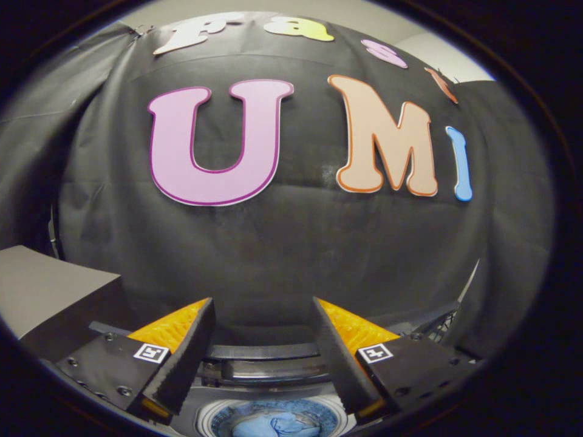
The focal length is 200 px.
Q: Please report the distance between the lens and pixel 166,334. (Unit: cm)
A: 7.5 centimetres
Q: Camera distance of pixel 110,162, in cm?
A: 29.1 centimetres
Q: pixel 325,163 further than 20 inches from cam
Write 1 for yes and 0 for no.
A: 0
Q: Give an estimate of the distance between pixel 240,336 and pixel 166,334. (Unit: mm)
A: 412 millimetres
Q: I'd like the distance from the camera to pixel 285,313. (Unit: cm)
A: 39.4 centimetres
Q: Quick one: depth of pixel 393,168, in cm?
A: 36.3 centimetres
